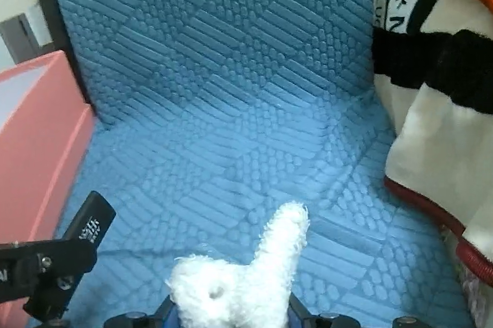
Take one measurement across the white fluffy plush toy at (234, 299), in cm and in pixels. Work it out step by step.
True size ≈ 4.3 cm
Edge pixels: (172, 297), (288, 301)
Size in the image = sqrt((288 - 172)^2 + (301 - 297)^2) = 116 px
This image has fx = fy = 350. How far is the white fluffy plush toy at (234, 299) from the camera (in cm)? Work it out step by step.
Depth = focal length * true size / size in the image = 350 * 4.3 / 116 = 13.0 cm
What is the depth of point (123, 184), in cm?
36.2
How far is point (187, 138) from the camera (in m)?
0.40
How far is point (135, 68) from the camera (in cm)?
39.1
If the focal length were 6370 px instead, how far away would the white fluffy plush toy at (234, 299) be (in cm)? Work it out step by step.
Depth = focal length * true size / size in the image = 6370 * 4.3 / 116 = 236.1 cm
